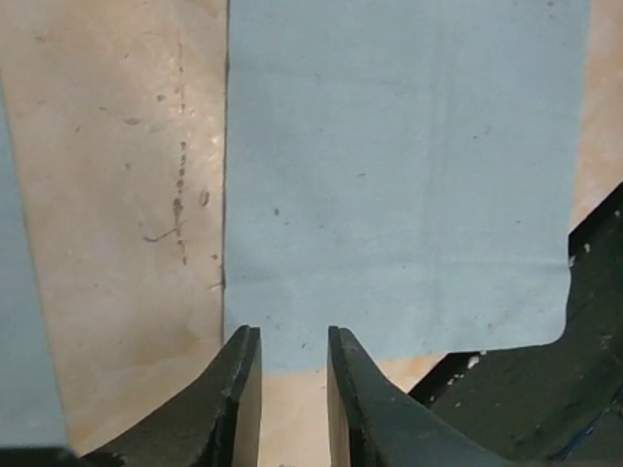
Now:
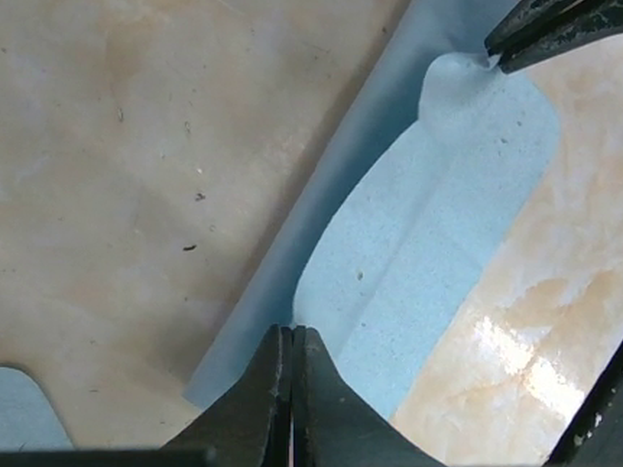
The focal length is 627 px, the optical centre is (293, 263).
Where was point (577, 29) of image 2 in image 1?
moved
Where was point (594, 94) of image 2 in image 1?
out of view
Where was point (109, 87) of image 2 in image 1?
out of view
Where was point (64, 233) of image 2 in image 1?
out of view
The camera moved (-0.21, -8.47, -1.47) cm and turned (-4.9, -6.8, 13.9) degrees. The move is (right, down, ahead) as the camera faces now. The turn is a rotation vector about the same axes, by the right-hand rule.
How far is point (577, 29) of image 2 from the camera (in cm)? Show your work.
Match in image 1: it moved, so can't triangulate
Depth ≈ 13.3 cm
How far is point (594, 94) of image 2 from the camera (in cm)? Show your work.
Match in image 1: out of view, so can't triangulate
Depth ≈ 21.3 cm
